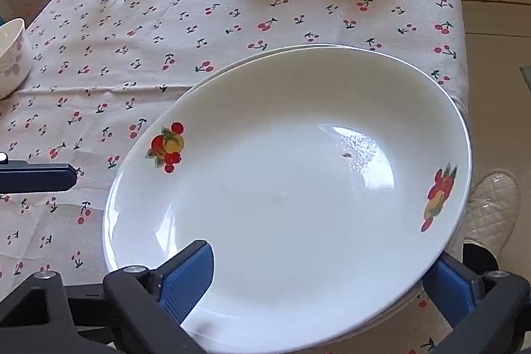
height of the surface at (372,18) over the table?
~0.0 cm.

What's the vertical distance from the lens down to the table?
~20.2 cm.

